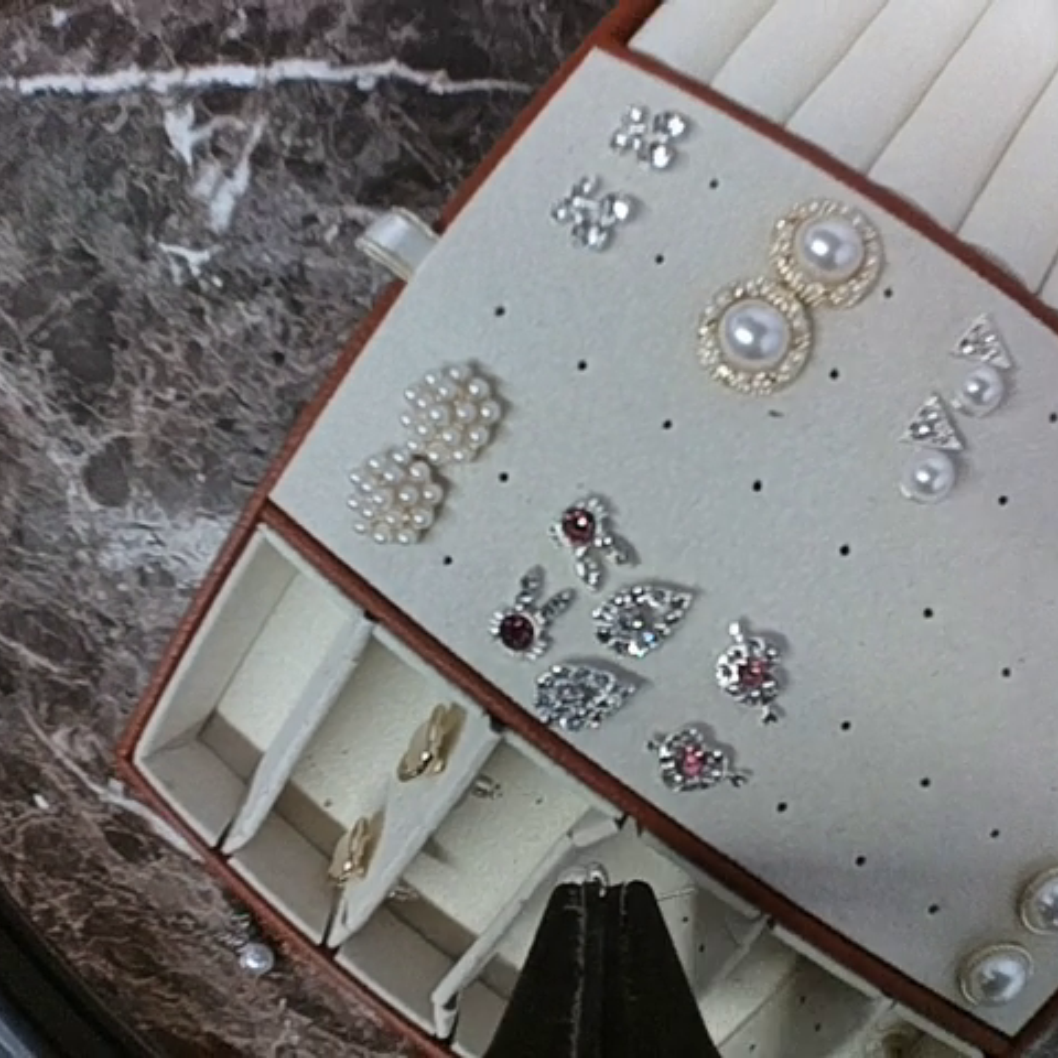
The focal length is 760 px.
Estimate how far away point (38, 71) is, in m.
0.156
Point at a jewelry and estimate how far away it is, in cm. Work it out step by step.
Pixel: (635, 618)
Endpoints: (609, 645), (667, 587)
Apparent span = √((667 − 609)² + (645 − 587)²) = 82 px
True span ≈ 1.1 cm
Distance from the camera = focal length × true span ÷ apparent span = 760 × 1.1 ÷ 82 = 10.2 cm
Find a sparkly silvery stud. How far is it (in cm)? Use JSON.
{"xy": [691, 761], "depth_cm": 9.7}
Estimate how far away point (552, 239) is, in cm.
10.2
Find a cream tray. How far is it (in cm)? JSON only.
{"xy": [1043, 666], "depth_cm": 9.1}
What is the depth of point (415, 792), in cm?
11.1
